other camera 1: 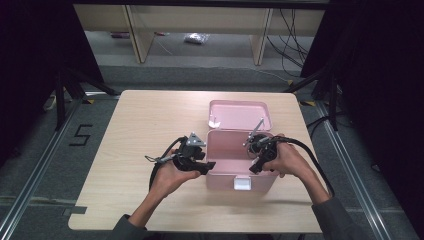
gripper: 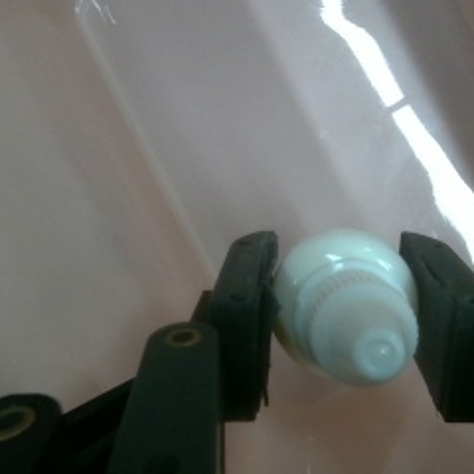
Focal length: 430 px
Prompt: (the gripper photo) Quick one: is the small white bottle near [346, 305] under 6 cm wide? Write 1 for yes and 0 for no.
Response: 1

